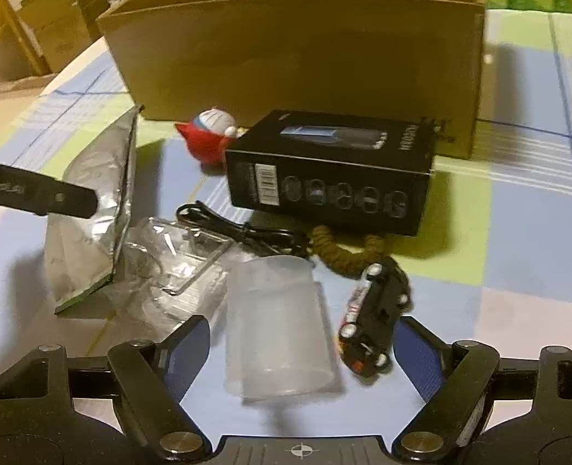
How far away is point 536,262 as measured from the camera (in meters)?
0.227

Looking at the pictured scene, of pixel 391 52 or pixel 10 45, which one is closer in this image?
pixel 391 52

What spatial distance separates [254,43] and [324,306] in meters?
0.196

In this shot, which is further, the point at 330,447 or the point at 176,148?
the point at 176,148

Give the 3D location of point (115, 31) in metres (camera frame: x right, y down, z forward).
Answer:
(-0.158, -0.184, 0.323)

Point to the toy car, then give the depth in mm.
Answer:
(374, 321), 203 mm

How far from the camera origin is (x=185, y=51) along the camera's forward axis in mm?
315

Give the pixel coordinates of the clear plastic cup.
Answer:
(278, 329)

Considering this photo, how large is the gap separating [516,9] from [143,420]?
0.639 metres

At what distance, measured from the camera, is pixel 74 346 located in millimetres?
248

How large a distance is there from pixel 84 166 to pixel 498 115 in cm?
35.7

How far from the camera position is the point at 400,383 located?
199 millimetres

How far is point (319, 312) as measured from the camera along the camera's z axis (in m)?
0.219

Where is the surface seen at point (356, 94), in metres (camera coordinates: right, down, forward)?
(0.051, -0.101, 0.286)

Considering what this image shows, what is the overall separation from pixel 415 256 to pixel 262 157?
0.370 ft

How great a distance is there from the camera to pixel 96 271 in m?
0.243

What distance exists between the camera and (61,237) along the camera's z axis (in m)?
0.266

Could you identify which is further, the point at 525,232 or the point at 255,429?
the point at 525,232

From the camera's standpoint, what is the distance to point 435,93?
0.260 metres
